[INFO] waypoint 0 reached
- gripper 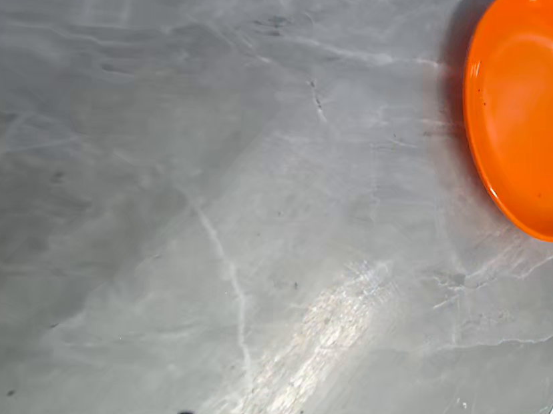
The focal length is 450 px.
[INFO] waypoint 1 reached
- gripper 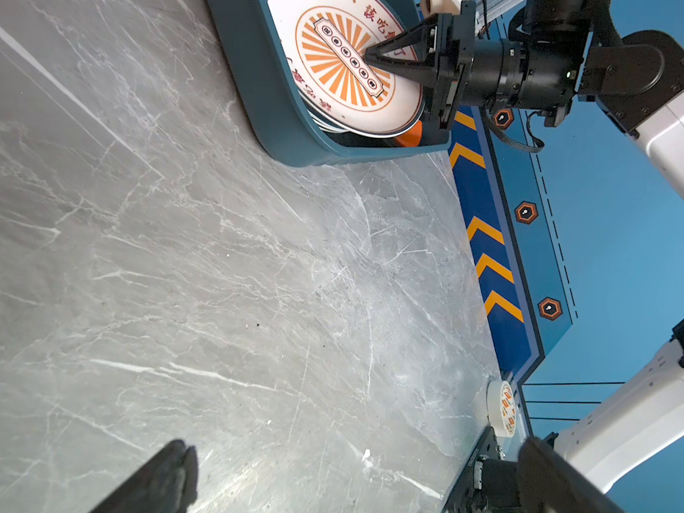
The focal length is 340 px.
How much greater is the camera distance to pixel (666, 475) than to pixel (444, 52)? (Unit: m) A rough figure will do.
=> ~0.28 meters
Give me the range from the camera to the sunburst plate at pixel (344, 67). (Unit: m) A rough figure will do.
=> ~0.34 meters
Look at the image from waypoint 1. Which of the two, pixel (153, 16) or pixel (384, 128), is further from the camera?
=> Pixel (384, 128)
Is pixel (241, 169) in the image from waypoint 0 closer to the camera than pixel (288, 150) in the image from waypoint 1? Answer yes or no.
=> Yes
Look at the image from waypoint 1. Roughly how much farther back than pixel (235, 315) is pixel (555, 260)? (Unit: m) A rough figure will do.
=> ~0.43 meters
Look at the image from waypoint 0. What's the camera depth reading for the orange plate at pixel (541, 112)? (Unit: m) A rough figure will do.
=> ~0.26 meters
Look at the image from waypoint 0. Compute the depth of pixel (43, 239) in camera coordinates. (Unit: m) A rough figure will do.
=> ~0.18 meters
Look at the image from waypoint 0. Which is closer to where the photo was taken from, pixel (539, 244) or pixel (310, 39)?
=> Pixel (310, 39)
